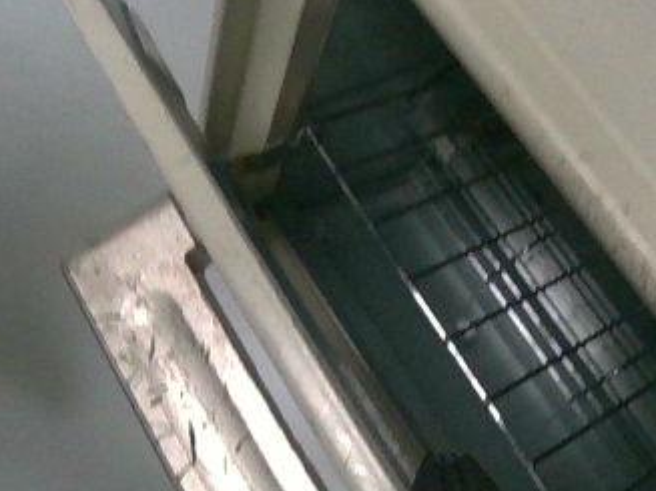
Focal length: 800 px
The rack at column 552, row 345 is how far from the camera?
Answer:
approximately 332 millimetres
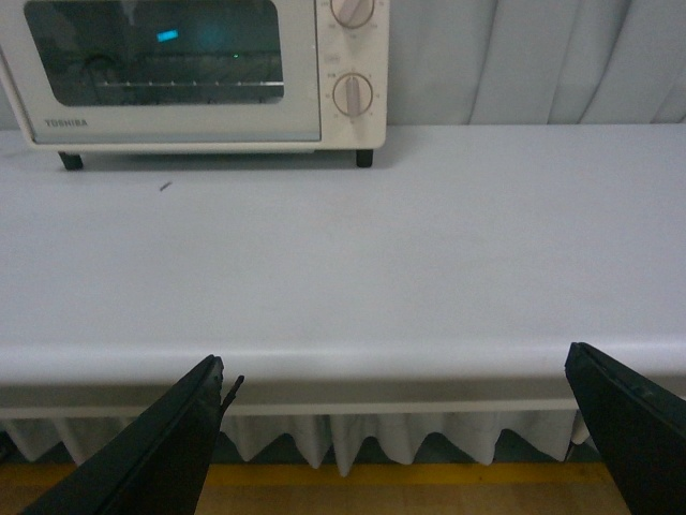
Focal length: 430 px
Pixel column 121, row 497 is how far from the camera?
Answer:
approximately 62 millimetres
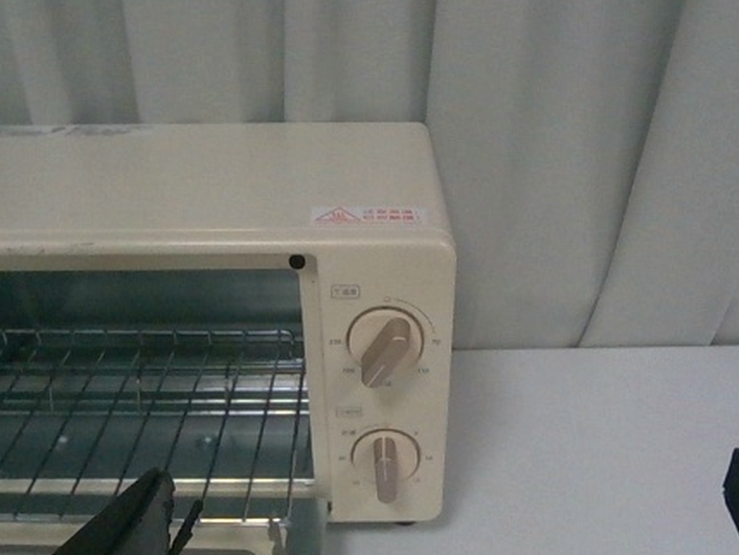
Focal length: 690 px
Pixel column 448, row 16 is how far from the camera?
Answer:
approximately 441 millimetres
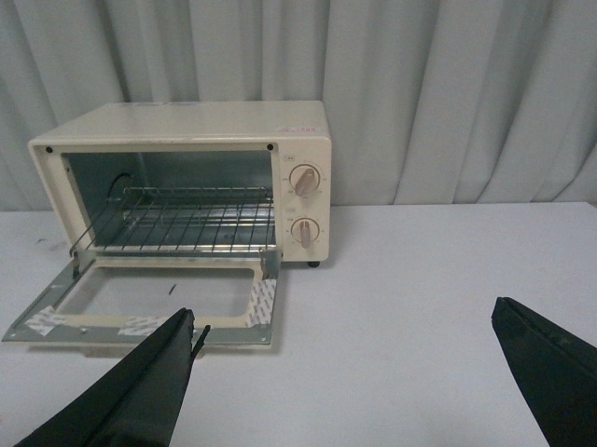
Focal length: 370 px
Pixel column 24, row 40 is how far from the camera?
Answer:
approximately 533 millimetres
